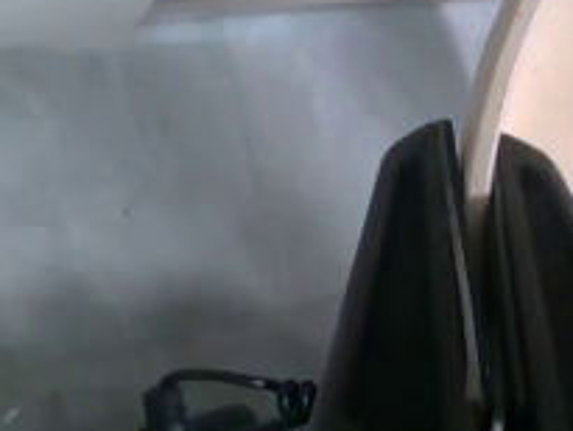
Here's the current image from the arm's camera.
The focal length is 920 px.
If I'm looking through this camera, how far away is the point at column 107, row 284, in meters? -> 0.743 m
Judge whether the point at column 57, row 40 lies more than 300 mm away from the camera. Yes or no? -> yes
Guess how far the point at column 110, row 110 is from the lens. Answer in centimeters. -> 76.6 cm
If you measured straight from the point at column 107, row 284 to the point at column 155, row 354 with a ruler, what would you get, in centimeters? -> 6.8 cm
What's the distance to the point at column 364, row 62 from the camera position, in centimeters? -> 87.4 cm
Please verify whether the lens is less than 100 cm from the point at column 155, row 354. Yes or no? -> yes
